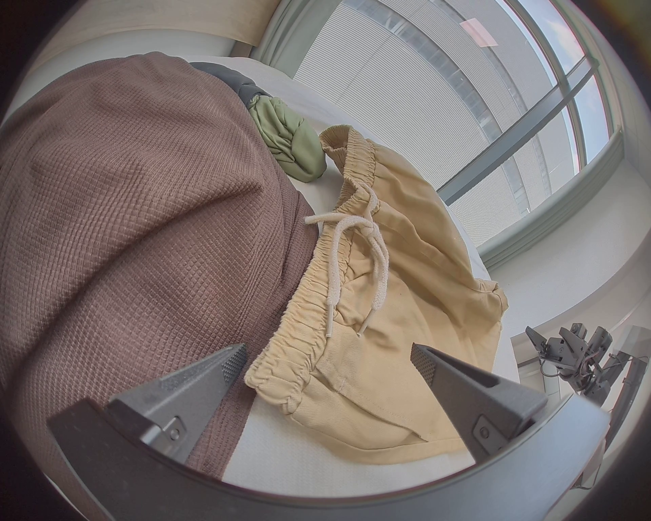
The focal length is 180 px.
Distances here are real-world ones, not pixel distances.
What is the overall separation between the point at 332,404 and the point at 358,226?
124mm

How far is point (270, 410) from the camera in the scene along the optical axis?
73 mm

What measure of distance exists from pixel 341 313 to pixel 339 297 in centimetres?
1.1

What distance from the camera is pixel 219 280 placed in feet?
0.242

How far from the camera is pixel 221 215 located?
79 mm

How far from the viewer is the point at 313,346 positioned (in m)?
0.091

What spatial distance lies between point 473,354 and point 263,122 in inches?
17.67

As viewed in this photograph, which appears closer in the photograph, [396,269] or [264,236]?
[264,236]

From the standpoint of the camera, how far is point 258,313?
0.283 feet

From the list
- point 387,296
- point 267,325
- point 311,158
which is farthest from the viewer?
point 311,158

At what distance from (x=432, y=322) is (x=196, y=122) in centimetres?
28.3

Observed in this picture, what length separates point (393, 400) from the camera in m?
0.099

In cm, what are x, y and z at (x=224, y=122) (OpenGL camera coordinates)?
(-7.3, 10.0, -9.6)

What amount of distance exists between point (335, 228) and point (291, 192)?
2.07 inches

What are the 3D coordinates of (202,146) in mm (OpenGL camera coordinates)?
(-68, 64, -75)

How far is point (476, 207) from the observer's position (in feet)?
3.763

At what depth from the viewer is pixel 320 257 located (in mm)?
125

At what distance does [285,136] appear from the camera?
16.5 cm

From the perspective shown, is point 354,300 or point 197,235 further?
point 354,300

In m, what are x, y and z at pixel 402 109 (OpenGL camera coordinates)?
(0.482, 0.934, -0.819)

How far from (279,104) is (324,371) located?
25.7cm

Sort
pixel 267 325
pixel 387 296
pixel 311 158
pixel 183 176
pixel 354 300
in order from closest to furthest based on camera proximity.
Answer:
pixel 183 176, pixel 267 325, pixel 354 300, pixel 387 296, pixel 311 158

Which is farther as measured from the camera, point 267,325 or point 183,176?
point 267,325
